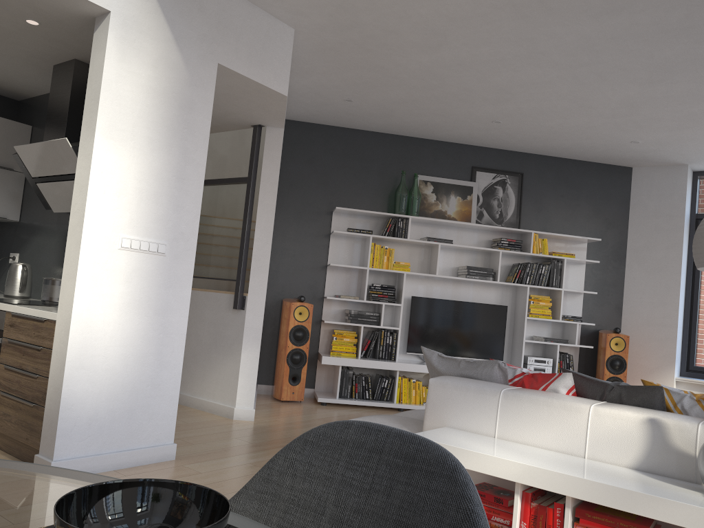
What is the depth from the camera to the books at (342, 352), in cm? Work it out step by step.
Edges: (331, 351), (356, 351)
True span across the view ≈ 27.0 cm
Apparent span = 356 - 331 = 25 px
Focal length ≈ 610 px
Depth = focal length · true span / apparent span = 610 · 27.0 / 25 = 658.8 cm
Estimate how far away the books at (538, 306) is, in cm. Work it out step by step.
Edges: (529, 305), (551, 306)
True span across the view ≈ 25.2 cm
Apparent span = √((551 - 529)² + (306 - 305)²) = 22 px
Depth = focal length · true span / apparent span = 610 · 25.2 / 22 = 698.7 cm
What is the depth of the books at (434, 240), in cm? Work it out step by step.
Edges: (420, 238), (453, 242)
True span across the view ≈ 36.1 cm
Apparent span = √((453 - 420)² + (242 - 238)²) = 33 px
Depth = focal length · true span / apparent span = 610 · 36.1 / 33 = 667.3 cm
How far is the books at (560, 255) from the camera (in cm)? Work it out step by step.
Edges: (549, 253), (575, 256)
True span across the view ≈ 29.7 cm
Apparent span = √((575 - 549)² + (256 - 253)²) = 26 px
Depth = focal length · true span / apparent span = 610 · 29.7 / 26 = 696.8 cm
